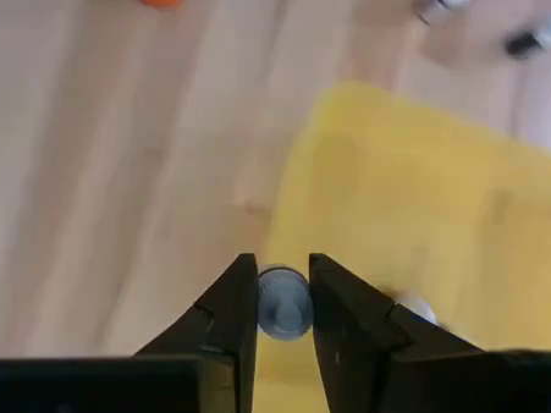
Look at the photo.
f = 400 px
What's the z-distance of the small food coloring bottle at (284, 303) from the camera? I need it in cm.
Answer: 9.8
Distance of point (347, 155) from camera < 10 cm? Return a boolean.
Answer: false
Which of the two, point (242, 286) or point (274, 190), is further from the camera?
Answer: point (274, 190)
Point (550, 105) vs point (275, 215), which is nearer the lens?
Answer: point (275, 215)
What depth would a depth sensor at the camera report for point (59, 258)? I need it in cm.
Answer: 22.7
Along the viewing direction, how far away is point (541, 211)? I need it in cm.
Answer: 30.7
